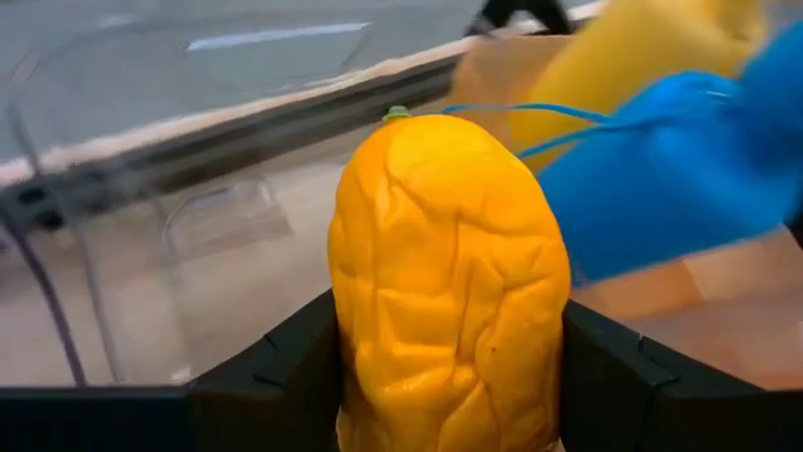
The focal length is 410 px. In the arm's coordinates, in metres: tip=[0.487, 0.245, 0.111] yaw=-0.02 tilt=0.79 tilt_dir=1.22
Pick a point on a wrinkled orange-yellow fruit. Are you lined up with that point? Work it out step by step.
Wrinkled orange-yellow fruit: pixel (446, 276)
Going straight down, the gripper lands at: (442, 300)
Error right in the picture ≈ -0.012 m
Error up in the picture ≈ -0.003 m
Picture right, in the arm's axes = (cos(yaw), sin(yaw)) = (cos(-0.02), sin(-0.02)) = (1.000, -0.020)
Picture up, in the arm's axes = (-sin(yaw), cos(yaw)) = (0.020, 1.000)
Move = error right * picture right + error up * picture up = -0.012 * (1.000, -0.020) + (-0.003) * (0.020, 1.000) = (-0.012, -0.003) m
Target = tip + move = (0.487, 0.245) + (-0.012, -0.003) = (0.475, 0.242) m
Length of the move = sqrt((-0.012)^2 + (-0.003)^2) = 0.012 m
Lined up (within 0.02 m)? 0.012 < 0.02, so yes
